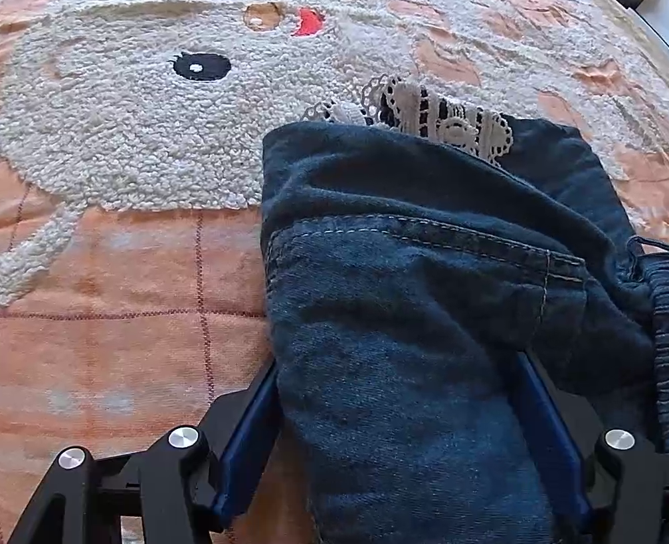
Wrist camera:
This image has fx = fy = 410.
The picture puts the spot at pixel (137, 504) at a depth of 6.7 cm.
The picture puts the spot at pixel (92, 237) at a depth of 13.3 cm.
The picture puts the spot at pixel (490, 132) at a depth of 15.0 cm.
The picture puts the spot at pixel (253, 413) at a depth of 9.0 cm.
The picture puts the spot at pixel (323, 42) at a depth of 21.0 cm.
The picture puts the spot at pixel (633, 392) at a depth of 10.3 cm.
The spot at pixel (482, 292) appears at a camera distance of 10.1 cm.
